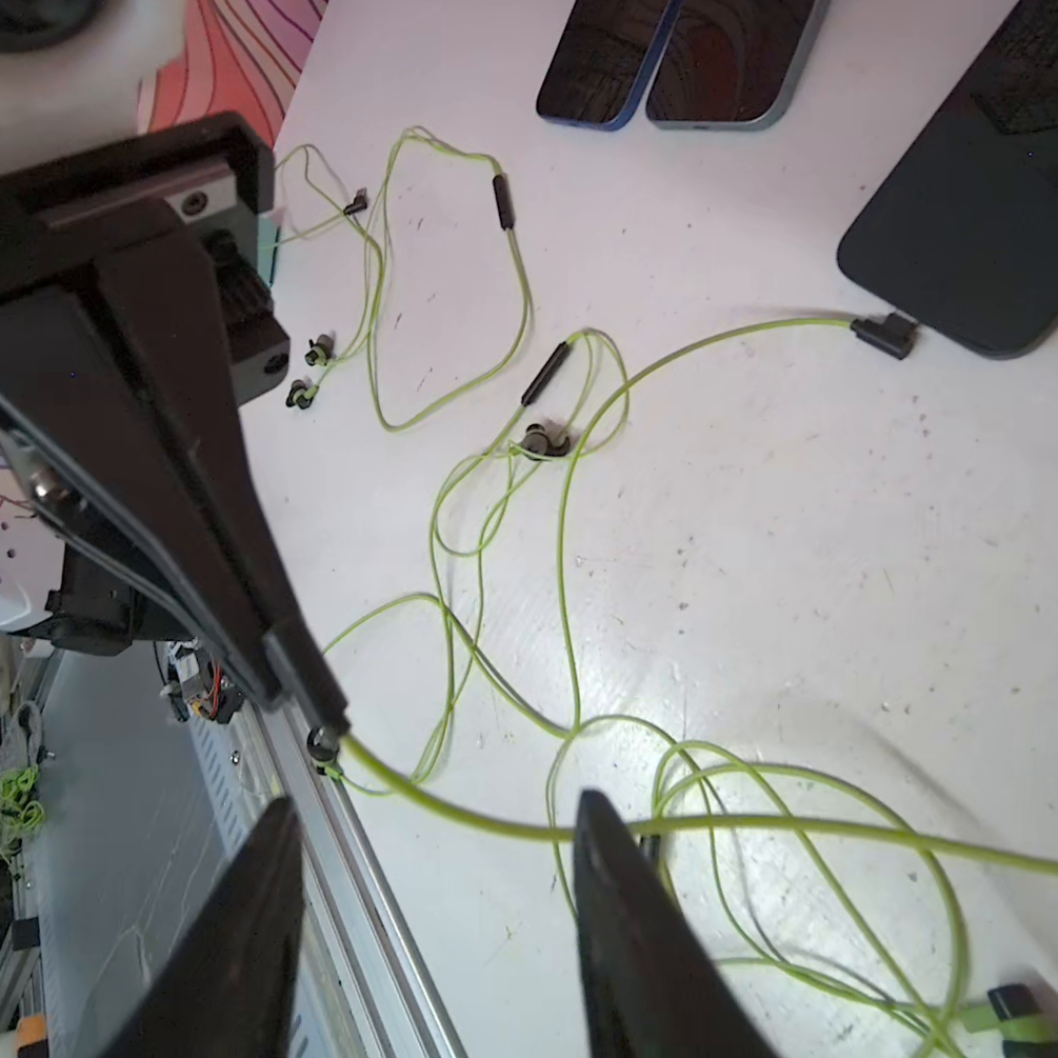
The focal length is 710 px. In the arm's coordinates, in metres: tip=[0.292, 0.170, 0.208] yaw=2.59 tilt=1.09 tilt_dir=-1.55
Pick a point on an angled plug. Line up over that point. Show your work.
Angled plug: at (884, 333)
Where the gripper would land: (897, 778)
Gap right in the image ≈ 0.026 m
Gap up in the image ≈ 0.135 m
Image right, in the arm's axes = (cos(yaw), sin(yaw)) = (cos(2.59), sin(2.59)) = (-0.852, 0.524)
Image up, in the arm's axes = (-sin(yaw), cos(yaw)) = (-0.524, -0.852)
Move = gap right · image right + gap up · image up = 0.026 · (-0.852, 0.524) + 0.135 · (-0.524, -0.852) = (-0.093, -0.101) m
New position = tip + move = (0.292, 0.170) + (-0.093, -0.101) = (0.199, 0.069) m
Length of the move = √((-0.093)² + (-0.101)²) = 0.137 m
Lined up before moving (within 0.02 m)? 0.137 ≥ 0.02, so no
